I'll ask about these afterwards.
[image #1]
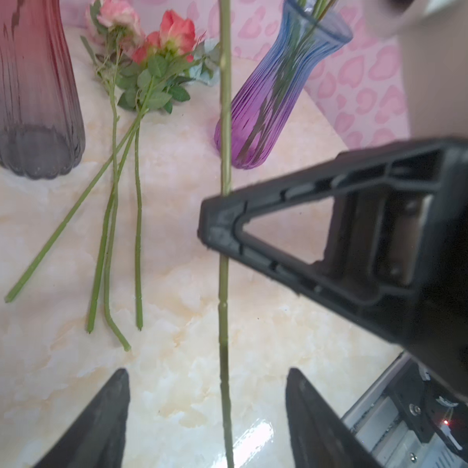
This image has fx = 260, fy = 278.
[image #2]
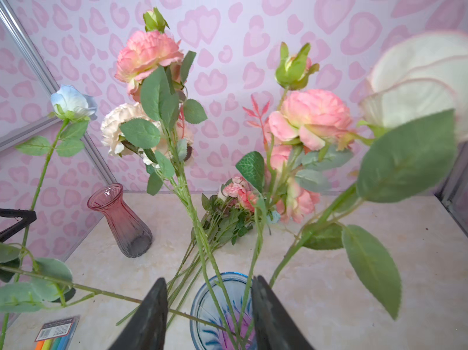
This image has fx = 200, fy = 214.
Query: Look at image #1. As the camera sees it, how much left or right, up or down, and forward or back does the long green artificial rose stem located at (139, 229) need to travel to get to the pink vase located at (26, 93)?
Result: 7.7 centimeters left, then 11.3 centimeters up, then 9.3 centimeters back
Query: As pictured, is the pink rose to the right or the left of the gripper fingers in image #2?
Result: right
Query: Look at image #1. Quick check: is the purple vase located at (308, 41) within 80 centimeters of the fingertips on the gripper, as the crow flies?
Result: yes
